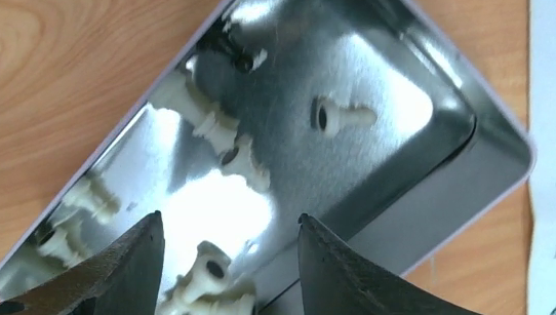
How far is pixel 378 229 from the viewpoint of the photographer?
0.693ft

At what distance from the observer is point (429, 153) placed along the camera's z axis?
0.208 m

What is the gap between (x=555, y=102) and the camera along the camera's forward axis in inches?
7.89

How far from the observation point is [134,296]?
98mm

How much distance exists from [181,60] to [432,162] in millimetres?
122

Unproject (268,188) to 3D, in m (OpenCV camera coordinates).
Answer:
(-0.005, 0.015, 0.210)

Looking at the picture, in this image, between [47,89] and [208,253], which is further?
[208,253]

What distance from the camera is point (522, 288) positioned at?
231 mm

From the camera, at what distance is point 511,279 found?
0.753ft

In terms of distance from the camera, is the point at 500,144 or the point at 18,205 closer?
the point at 500,144

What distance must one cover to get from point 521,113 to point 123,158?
0.179 meters

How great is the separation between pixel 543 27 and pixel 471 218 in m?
0.083

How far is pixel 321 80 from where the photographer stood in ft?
0.642

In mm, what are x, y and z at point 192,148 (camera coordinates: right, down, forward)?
(-40, -4, 204)

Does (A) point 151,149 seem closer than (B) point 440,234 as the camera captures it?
No

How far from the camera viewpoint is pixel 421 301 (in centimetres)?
8.2

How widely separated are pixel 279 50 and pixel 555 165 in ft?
0.438

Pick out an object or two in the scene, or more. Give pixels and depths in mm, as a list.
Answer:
- tin [502, 142]: 191 mm
